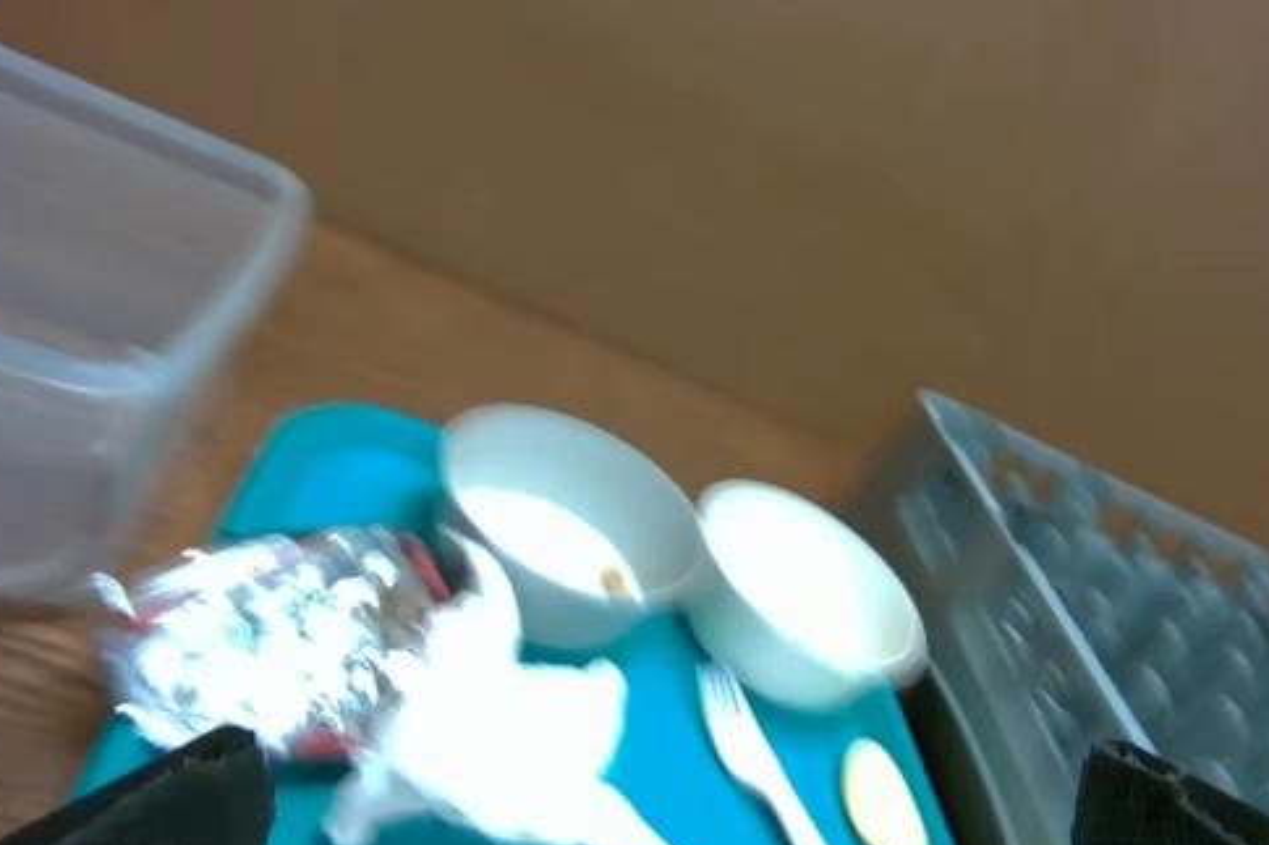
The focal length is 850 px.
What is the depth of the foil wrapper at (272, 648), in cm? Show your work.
Real size ≈ 6.4 cm
Opposite edges: (268, 537), (277, 754)
Size in the image = √((277 - 268)² + (754 - 537)²) = 217 px
Distance from the camera = focal length × real size / size in the image = 850 × 6.4 / 217 = 25.1 cm
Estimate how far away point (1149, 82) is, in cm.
55.2
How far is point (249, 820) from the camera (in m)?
0.091
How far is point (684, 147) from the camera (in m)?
0.559
